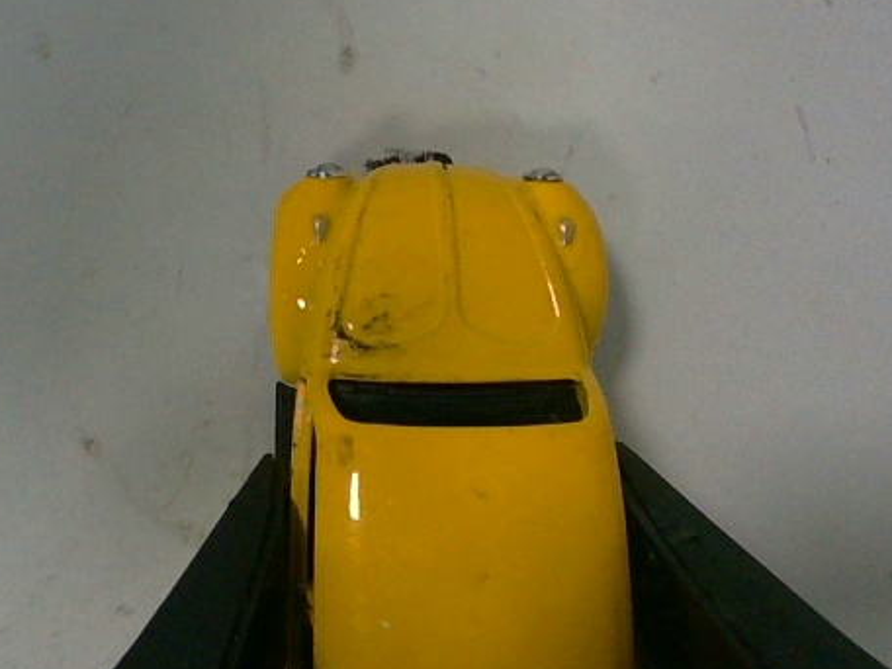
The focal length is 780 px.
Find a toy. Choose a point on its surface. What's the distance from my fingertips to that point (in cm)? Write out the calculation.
Where the fingertips would meet: pixel (406, 469), depth ~ 10.0 cm
Toy: pixel (452, 403), depth ~ 9.0 cm
Ahead = object depth - fingertip depth = 9.0 - 10.0 = -1.0 cm
Right of the fingertips ~ 0.5 cm
Down from the fingertips ~ -1.0 cm
Straight-line distance = sqrt(ahead**2 + right**2 + down**2) = sqrt((-1.0)**2 + 0.5**2 + (-1.0)**2) = 1.5 cm
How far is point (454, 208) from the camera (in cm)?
10.1
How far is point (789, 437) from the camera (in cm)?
12.7
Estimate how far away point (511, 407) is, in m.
0.090
